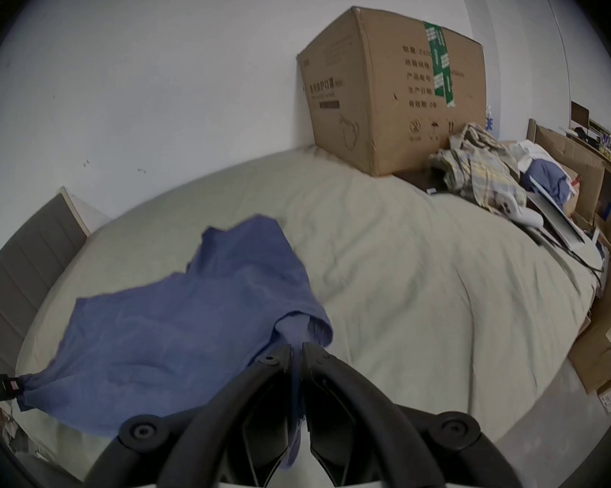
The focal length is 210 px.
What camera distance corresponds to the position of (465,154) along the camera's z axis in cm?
38.0

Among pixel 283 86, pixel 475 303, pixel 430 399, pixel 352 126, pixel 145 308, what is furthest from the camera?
pixel 283 86

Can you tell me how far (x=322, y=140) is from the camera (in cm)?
90.8

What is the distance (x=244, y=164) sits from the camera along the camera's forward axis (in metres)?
0.956

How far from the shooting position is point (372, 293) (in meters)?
0.265

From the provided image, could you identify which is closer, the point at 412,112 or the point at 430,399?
the point at 430,399

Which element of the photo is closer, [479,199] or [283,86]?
[479,199]

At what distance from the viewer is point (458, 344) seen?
183 millimetres

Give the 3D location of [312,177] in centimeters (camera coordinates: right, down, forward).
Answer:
(2.3, -20.2, 62.4)

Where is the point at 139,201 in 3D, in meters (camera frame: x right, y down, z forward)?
(-0.938, -0.253, 0.938)

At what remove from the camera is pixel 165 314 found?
26.5 centimetres

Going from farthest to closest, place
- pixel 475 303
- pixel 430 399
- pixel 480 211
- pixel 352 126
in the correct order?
pixel 352 126 > pixel 480 211 > pixel 475 303 > pixel 430 399

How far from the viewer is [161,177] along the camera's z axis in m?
0.914

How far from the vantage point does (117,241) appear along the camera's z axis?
594mm

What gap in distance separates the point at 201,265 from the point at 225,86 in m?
0.912

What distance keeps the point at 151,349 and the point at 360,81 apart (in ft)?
2.358

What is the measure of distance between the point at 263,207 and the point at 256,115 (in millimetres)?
667

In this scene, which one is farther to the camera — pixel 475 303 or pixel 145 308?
pixel 145 308

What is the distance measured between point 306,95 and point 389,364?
111.8cm

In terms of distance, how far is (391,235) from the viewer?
352 mm

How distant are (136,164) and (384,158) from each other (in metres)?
1.161

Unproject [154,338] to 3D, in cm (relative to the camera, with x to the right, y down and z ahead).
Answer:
(-21.6, 13.3, 23.0)

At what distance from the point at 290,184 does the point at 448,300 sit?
510 mm
